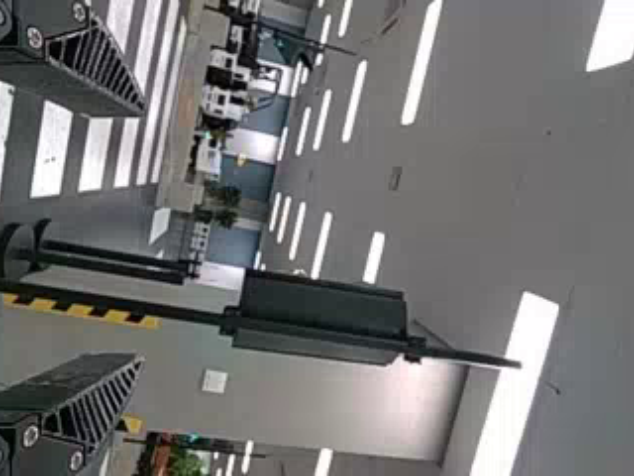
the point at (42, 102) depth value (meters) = 2.13
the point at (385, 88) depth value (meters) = 5.23
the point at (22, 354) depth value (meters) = 2.12
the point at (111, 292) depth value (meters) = 2.31
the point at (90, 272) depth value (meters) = 2.43
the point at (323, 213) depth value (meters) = 6.98
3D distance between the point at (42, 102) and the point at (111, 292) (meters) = 1.06
